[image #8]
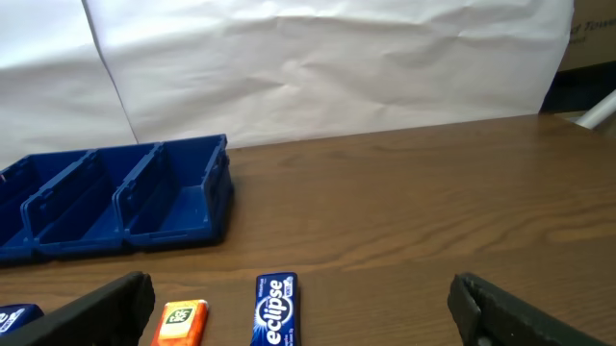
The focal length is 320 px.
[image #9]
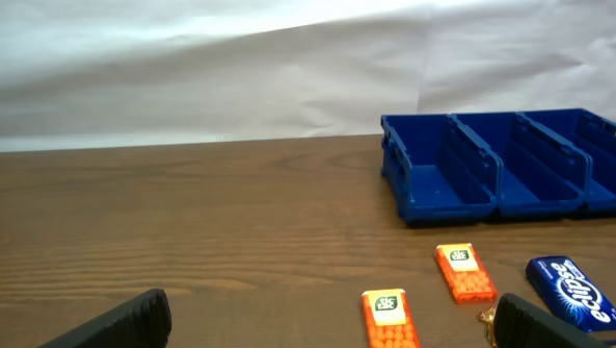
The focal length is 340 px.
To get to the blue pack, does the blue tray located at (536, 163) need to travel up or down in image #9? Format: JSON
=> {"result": "down"}
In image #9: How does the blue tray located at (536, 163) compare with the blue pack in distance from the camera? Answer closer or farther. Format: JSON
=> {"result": "farther"}
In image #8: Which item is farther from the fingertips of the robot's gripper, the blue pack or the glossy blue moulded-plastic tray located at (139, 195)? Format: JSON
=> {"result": "glossy blue moulded-plastic tray"}
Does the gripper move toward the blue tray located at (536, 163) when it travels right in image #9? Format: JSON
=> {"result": true}
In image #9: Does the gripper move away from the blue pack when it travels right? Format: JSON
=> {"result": false}
